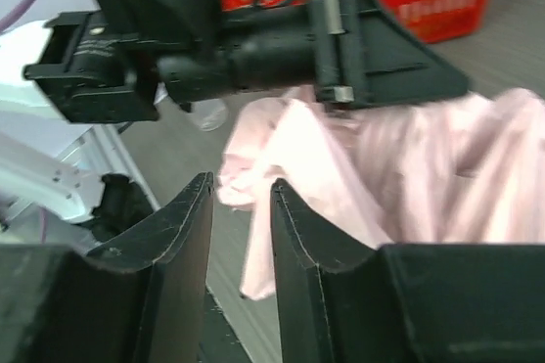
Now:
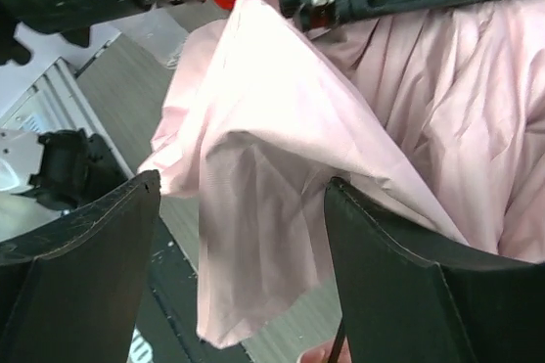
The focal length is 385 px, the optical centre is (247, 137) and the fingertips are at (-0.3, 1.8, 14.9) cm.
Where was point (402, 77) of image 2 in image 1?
[385, 140]
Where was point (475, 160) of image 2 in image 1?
[425, 189]
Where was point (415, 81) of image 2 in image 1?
[392, 142]
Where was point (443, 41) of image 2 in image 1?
[407, 122]
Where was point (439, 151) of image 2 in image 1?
[406, 182]
